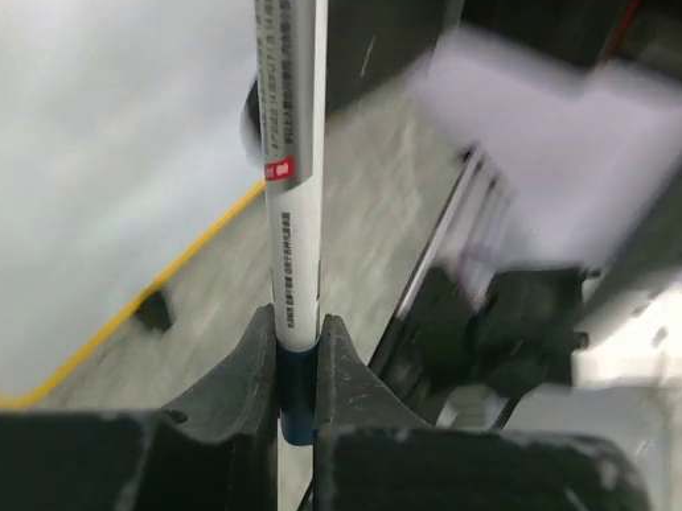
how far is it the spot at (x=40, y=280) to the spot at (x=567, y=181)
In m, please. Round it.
0.57 m
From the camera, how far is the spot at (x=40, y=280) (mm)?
228 mm
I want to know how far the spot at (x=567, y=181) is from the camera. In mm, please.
620 mm
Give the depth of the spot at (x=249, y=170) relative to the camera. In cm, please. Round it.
35 cm
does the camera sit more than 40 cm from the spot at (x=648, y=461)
yep
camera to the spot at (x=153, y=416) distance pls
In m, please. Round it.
0.03 m
